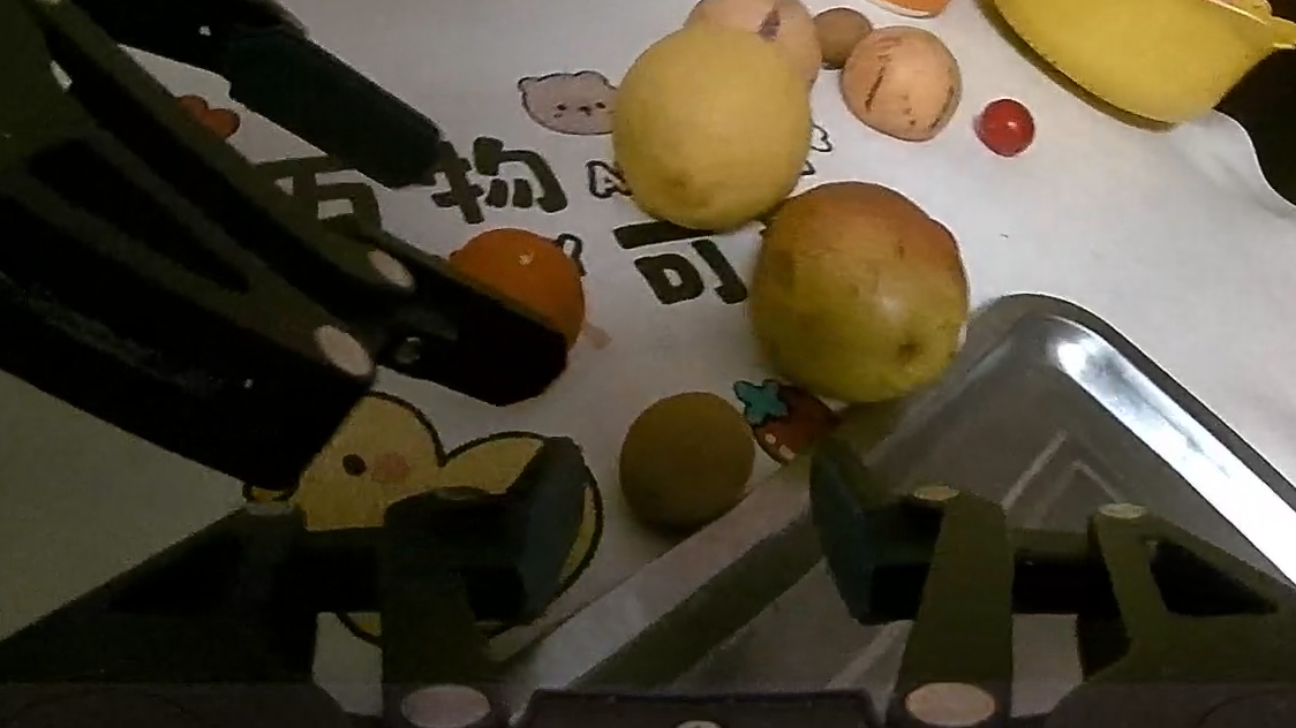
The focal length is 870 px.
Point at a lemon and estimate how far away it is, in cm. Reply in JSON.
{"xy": [709, 126], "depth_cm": 21.7}
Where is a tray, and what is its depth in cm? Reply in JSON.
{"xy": [1129, 437], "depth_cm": 24.9}
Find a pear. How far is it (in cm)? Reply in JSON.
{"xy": [858, 304], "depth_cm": 18.8}
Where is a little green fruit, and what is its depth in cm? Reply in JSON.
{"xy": [687, 460], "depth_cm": 17.1}
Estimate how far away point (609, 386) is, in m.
0.198
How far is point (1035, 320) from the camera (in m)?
0.263
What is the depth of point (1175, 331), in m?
0.313
